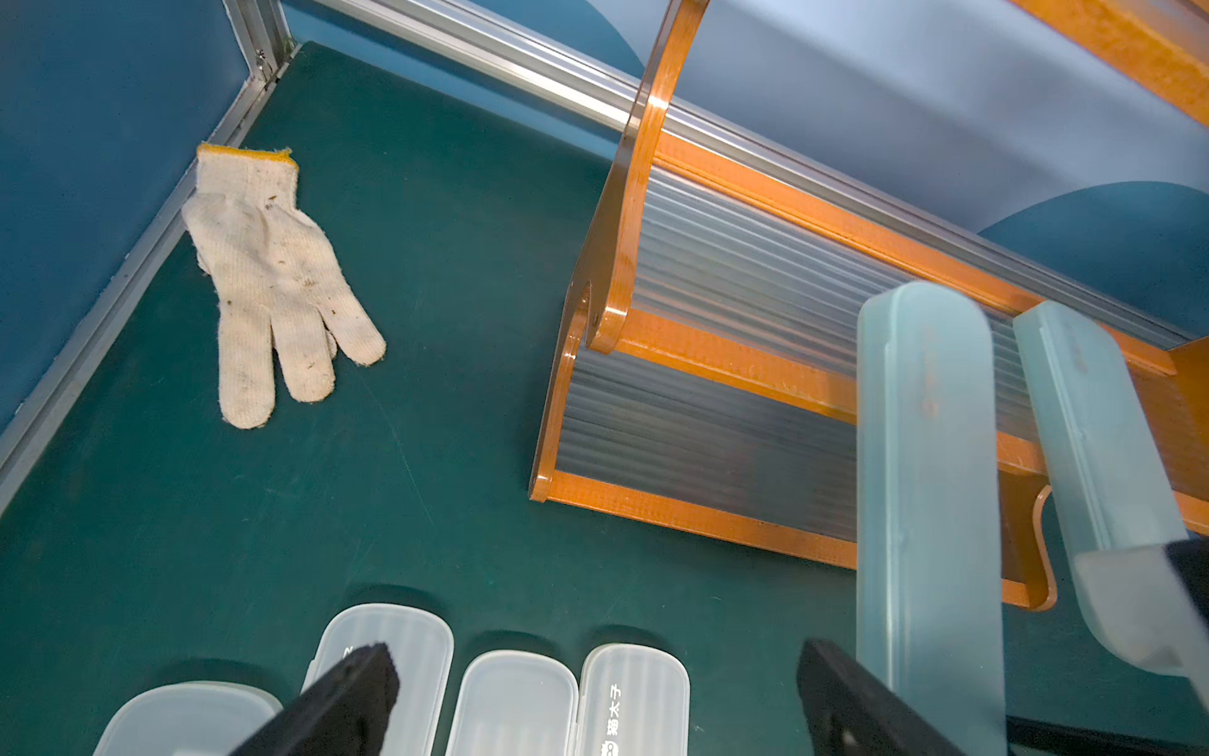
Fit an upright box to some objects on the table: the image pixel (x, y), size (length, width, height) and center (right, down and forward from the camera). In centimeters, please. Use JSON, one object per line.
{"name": "white cotton glove", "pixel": [279, 283], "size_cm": [20.3, 9.7, 2.4], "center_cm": [-23.0, -7.4, 30.4]}

